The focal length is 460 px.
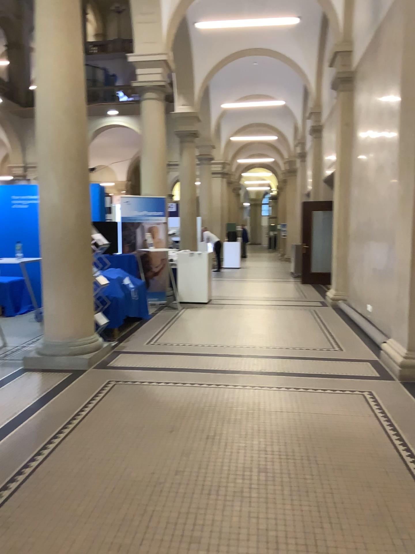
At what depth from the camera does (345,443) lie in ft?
9.94

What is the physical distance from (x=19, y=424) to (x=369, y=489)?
2.42 m

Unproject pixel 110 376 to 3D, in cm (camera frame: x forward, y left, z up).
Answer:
(443, 93, -102)

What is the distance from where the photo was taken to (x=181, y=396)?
3.92 meters

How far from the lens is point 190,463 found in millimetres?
2797

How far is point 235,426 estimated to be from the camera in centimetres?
331

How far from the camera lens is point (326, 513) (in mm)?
2312

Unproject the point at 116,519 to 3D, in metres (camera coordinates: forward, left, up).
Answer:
(2.27, 0.44, -1.23)

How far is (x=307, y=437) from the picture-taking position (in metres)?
3.13

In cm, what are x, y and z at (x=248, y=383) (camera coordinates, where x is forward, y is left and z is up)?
(424, -39, -104)

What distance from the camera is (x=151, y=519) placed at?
2271 millimetres

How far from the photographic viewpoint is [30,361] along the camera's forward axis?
477cm

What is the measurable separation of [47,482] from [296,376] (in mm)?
2537

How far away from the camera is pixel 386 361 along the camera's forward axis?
15.6 feet

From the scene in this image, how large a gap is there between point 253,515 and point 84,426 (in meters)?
1.52
